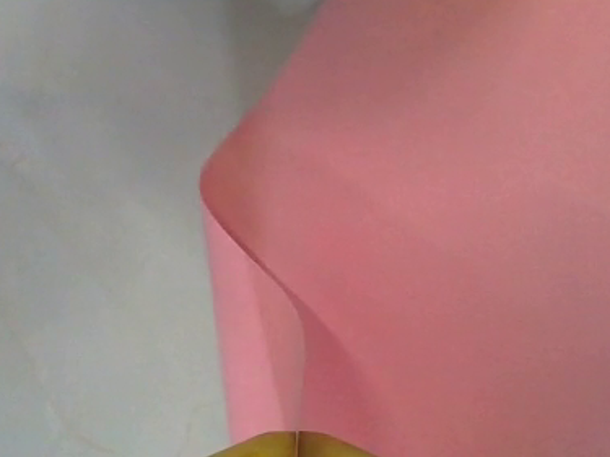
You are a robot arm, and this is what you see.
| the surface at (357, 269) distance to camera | 12 centimeters |
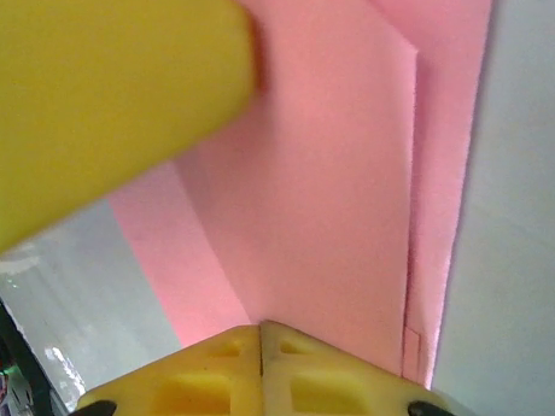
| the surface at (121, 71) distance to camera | 5 centimeters |
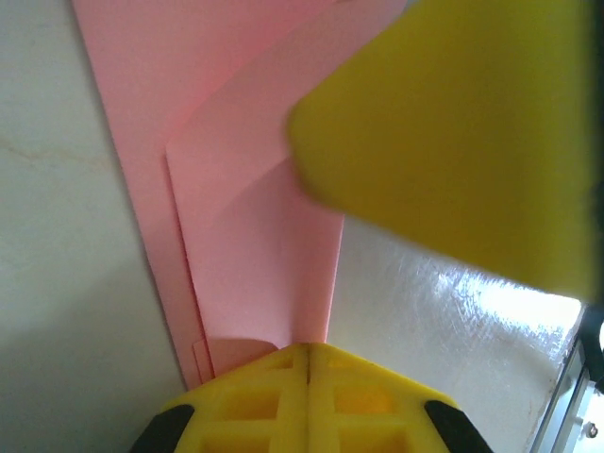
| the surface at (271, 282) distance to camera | 9 centimeters |
